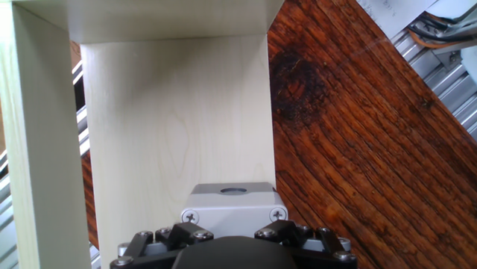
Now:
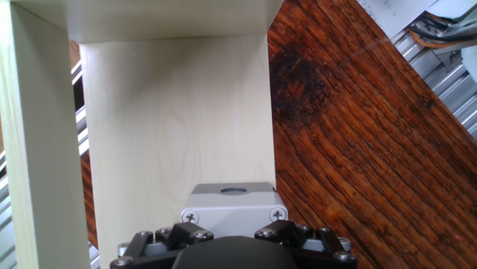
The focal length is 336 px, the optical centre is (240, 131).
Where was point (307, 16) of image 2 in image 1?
[307, 17]
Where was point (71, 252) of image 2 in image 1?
[72, 251]
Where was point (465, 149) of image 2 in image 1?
[464, 149]
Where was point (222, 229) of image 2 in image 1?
[222, 229]
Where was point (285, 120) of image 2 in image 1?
[285, 120]
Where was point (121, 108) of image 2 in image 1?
[121, 108]
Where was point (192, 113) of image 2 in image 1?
[193, 113]
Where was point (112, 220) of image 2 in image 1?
[113, 220]
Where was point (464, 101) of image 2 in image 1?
[464, 101]
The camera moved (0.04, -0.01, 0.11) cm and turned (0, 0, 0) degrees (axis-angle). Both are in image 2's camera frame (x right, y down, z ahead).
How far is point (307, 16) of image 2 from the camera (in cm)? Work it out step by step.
Match in image 1: (307, 17)
Lens distortion: small
With the camera's turn undone = (307, 17) rotated by (0, 0, 0) degrees = (307, 17)
Shift in y = 17 − 16 = 1 px, too small to triangulate
Depth by eye ≈ 56.6 cm
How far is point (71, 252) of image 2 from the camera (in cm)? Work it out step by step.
Match in image 1: (72, 251)
Lens distortion: small
With the camera's turn undone = (72, 251) rotated by (0, 0, 0) degrees = (72, 251)
Shift in x = 72 − 71 = 1 px, too small to triangulate
Depth by eye ≈ 23.4 cm
